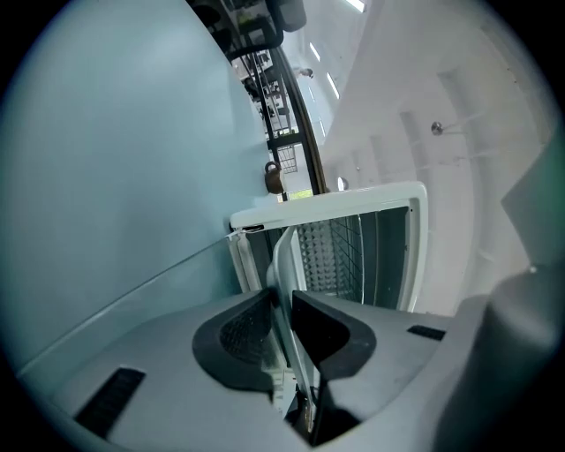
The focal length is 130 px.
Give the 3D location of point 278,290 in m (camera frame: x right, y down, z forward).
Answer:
(-0.002, 0.050, 0.100)

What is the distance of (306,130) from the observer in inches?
25.52

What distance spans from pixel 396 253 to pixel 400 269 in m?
0.03

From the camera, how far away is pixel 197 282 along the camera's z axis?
11.6 centimetres

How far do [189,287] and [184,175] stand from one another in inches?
4.54

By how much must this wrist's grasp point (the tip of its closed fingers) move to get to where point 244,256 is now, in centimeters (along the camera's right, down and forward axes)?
(-5.4, -1.6, 5.5)

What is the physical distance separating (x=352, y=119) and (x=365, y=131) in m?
0.62

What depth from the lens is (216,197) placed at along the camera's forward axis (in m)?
0.18

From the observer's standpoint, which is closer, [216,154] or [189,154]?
[189,154]

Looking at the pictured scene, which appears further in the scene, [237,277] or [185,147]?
[237,277]

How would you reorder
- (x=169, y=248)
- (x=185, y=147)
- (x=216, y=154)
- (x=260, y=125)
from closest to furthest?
(x=169, y=248) < (x=185, y=147) < (x=216, y=154) < (x=260, y=125)

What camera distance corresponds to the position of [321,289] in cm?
43.0

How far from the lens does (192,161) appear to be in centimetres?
13.5

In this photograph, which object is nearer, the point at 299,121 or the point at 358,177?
the point at 299,121

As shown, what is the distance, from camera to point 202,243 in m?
0.14

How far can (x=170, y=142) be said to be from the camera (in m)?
0.10

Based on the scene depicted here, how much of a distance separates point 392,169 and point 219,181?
4.28 meters

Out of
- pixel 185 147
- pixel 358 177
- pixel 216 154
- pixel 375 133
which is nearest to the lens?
pixel 185 147

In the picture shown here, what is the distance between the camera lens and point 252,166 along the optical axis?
1.111ft

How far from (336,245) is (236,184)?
1.076 ft

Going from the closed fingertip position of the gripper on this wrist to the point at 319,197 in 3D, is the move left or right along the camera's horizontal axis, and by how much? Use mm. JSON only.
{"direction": "right", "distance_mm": 33}

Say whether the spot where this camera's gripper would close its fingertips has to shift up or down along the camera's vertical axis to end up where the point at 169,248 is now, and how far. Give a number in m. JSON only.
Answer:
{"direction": "up", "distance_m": 0.035}

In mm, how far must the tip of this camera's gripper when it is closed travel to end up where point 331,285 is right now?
386

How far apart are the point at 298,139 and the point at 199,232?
76.4 cm

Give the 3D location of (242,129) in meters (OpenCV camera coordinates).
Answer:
(-0.103, -0.258, 0.301)

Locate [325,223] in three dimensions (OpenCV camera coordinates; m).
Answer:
(0.130, -0.009, 0.382)

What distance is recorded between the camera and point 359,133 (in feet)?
10.24
